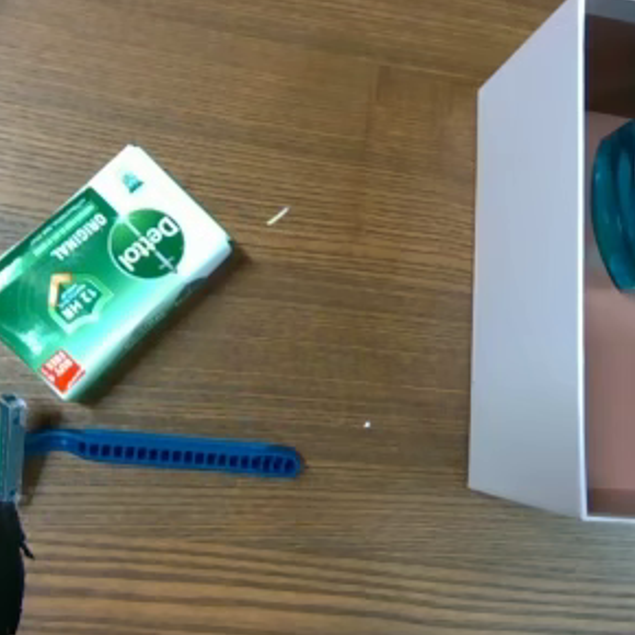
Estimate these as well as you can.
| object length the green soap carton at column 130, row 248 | 8.4cm. |
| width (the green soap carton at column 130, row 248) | 5.4cm. |
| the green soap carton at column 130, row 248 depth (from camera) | 26.7cm. |
